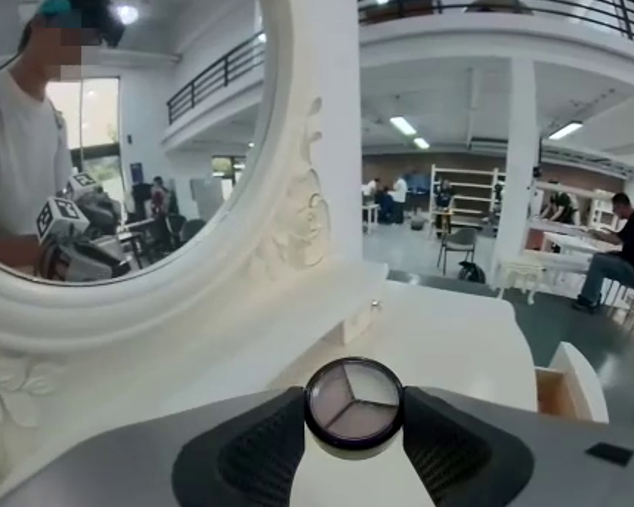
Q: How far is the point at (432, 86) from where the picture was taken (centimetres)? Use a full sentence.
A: Seen from the camera, the point at (432, 86) lies at a depth of 256 centimetres.
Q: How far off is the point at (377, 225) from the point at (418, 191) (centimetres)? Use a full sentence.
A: Between the point at (418, 191) and the point at (377, 225), the distance is 120 centimetres.
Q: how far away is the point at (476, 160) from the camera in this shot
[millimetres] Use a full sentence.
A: Relative to the camera, the point at (476, 160) sits at a depth of 4032 millimetres.
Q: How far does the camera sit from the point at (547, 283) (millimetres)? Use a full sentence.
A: The camera sees the point at (547, 283) at a depth of 1826 millimetres.
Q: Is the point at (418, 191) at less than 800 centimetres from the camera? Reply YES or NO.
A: YES
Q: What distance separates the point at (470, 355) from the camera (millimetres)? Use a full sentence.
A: Along the camera's viewing axis, the point at (470, 355) is 286 millimetres out.
